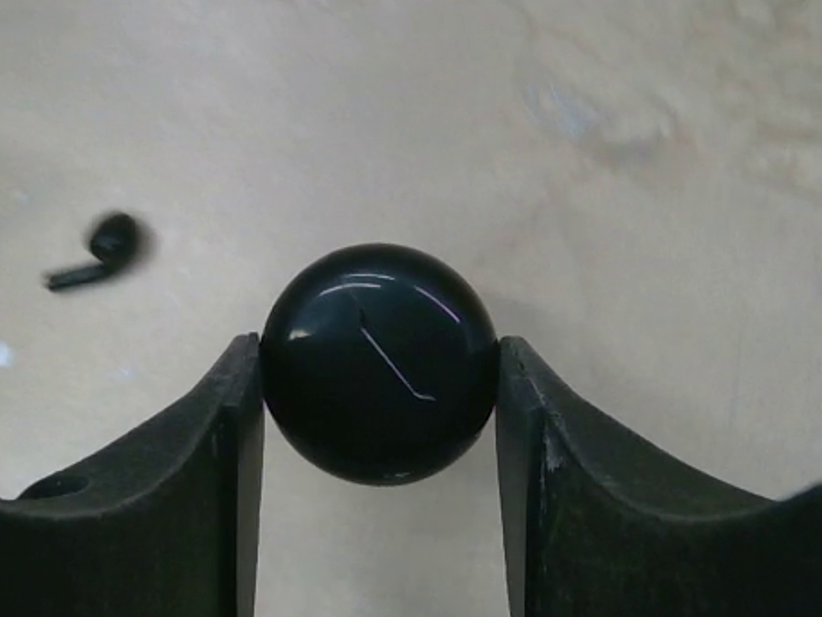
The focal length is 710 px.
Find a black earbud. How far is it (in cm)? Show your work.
Location: (114, 242)
Edges: (71, 288), (136, 220)
Apparent size = sqrt((136 - 71)^2 + (288 - 220)^2) = 94 px
Actual size: about 2.9 cm
Depth = focal length * actual size / apparent size = 710 * 2.9 / 94 = 21.9 cm
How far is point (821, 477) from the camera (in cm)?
20.0
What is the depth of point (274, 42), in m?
0.215
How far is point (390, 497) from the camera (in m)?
0.205
